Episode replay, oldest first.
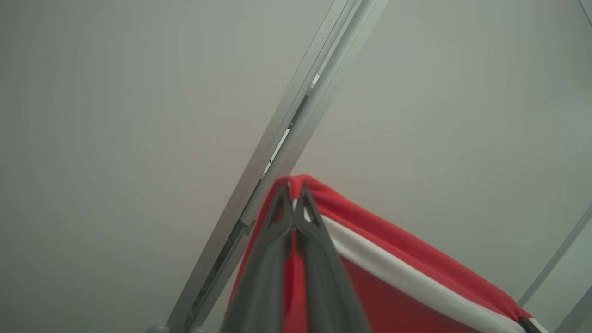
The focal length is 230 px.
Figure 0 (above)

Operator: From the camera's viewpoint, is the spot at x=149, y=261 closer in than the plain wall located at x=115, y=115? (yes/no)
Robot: No
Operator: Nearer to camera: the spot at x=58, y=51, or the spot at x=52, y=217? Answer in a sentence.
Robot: In this photo, of the spot at x=58, y=51 and the spot at x=52, y=217, the one closer to the camera is the spot at x=58, y=51.
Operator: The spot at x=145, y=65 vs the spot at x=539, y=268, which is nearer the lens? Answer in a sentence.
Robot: Of the spot at x=539, y=268 and the spot at x=145, y=65, the one nearer the lens is the spot at x=145, y=65.
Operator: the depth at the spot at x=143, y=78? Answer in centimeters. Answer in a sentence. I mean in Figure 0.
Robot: The spot at x=143, y=78 sits 28.0 centimeters from the camera.
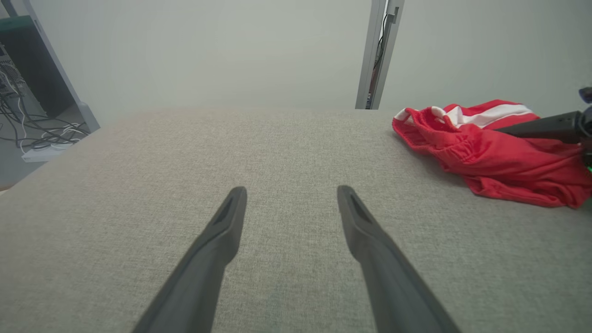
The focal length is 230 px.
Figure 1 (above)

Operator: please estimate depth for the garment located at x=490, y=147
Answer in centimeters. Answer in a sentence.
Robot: From the lens, the garment located at x=490, y=147 is about 19.3 centimeters away.
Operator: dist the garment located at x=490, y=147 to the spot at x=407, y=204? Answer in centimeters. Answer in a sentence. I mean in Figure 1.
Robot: Measured in 3D, the distance from the garment located at x=490, y=147 to the spot at x=407, y=204 is 8.7 centimeters.
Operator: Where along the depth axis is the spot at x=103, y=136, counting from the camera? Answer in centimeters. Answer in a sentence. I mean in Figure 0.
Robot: The spot at x=103, y=136 sits 28.7 centimeters from the camera.
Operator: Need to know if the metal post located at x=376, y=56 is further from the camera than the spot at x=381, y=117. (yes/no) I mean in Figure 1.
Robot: Yes
